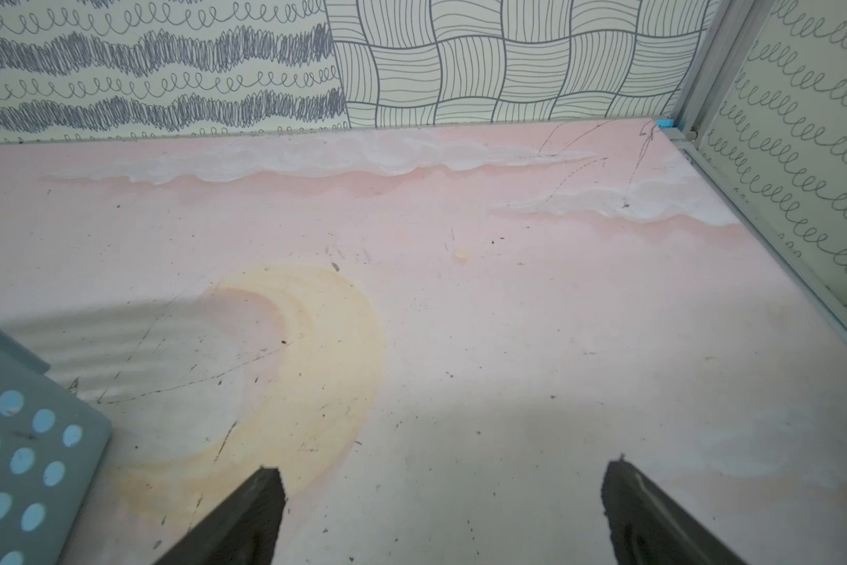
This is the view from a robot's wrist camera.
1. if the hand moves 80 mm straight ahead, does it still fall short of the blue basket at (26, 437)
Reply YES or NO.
NO
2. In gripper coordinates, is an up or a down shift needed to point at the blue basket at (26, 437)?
down
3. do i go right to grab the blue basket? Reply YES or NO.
NO
